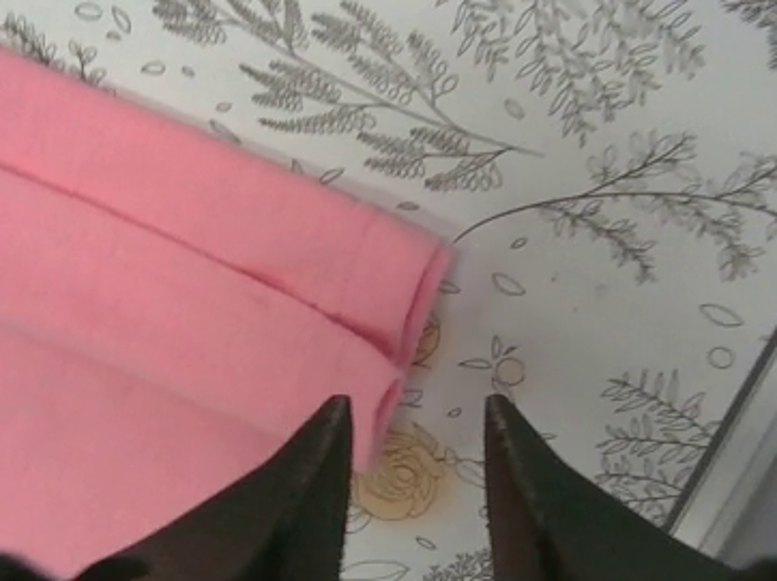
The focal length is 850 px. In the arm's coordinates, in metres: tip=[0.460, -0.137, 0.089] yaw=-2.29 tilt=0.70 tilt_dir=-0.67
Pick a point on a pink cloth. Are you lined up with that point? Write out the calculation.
Pink cloth: at (39, 311)
Where the gripper would land if it went straight down: (432, 329)
Gap right in the image ≈ -0.107 m
Gap up in the image ≈ 0.004 m
Image right, in the arm's axes = (cos(yaw), sin(yaw)) = (cos(-2.29), sin(-2.29)) = (-0.659, -0.752)
Image up, in the arm's axes = (-sin(yaw), cos(yaw)) = (0.752, -0.659)
Move = gap right × image right + gap up × image up = -0.107 × (-0.659, -0.752) + 0.004 × (0.752, -0.659) = (0.074, 0.078) m
Goal = tip + move = (0.460, -0.137) + (0.074, 0.078) = (0.534, -0.059) m
Distance to move = √(0.074² + 0.078²) = 0.108 m
Lined up (within 0.02 m)? 0.108 ≥ 0.02, so no
